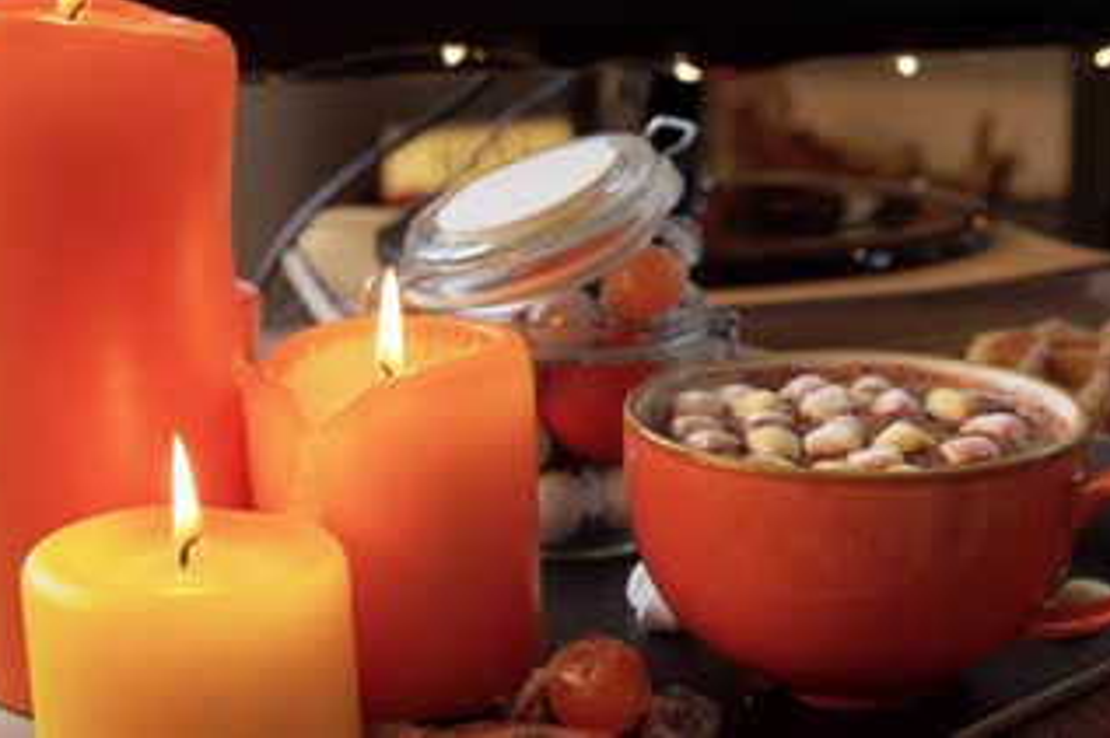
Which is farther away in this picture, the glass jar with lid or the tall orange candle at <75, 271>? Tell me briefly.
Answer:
The glass jar with lid lies farther out.
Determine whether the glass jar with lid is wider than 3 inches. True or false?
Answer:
true
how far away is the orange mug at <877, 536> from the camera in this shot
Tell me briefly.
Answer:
It's 28.4 inches away.
